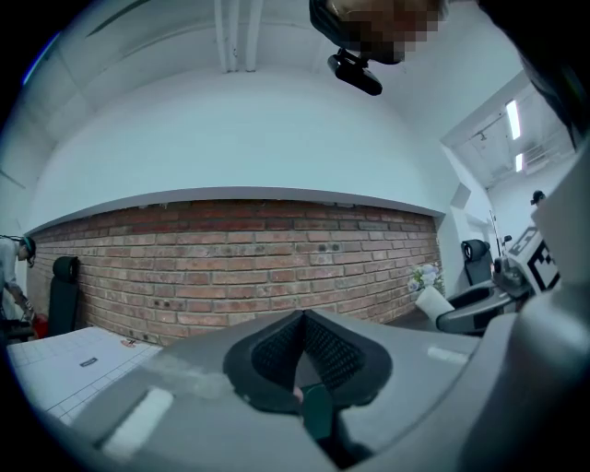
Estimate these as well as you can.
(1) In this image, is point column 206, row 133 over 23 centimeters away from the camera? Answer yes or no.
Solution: Yes.
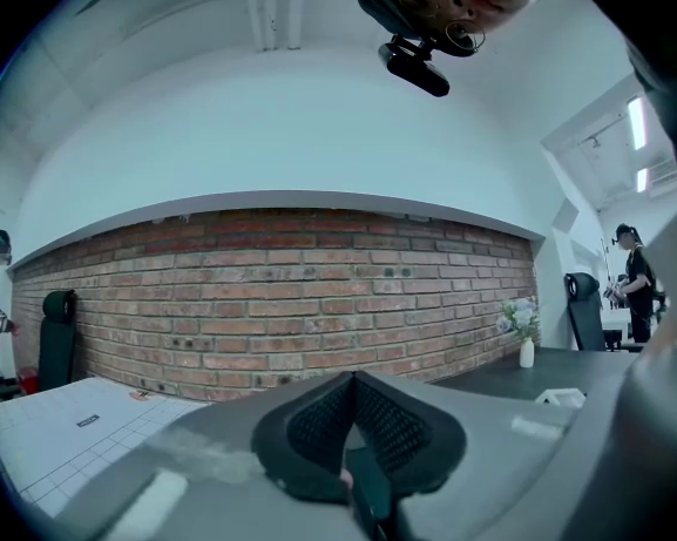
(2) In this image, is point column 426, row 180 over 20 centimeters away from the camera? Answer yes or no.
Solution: Yes.
